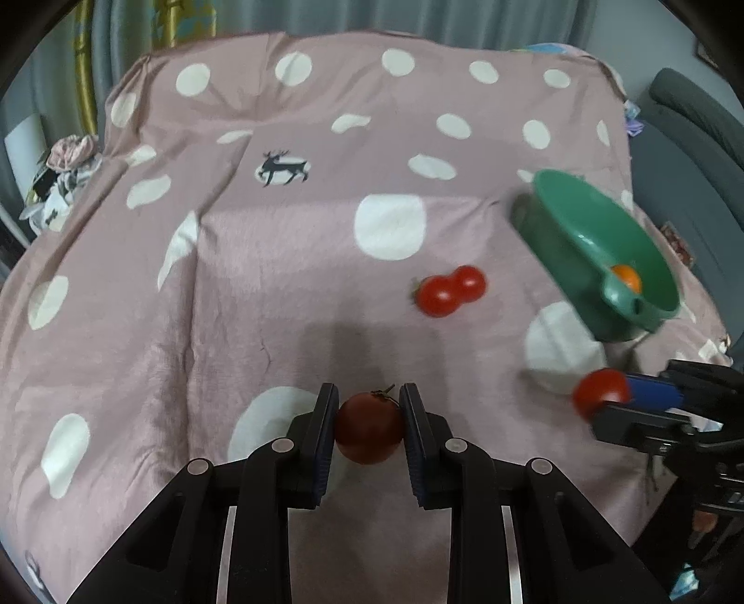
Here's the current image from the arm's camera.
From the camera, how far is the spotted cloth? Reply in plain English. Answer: That's 0.207 metres.
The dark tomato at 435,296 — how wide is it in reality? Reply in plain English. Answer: Just about 0.028 metres.
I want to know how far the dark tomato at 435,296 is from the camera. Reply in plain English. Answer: Estimated at 0.188 metres.
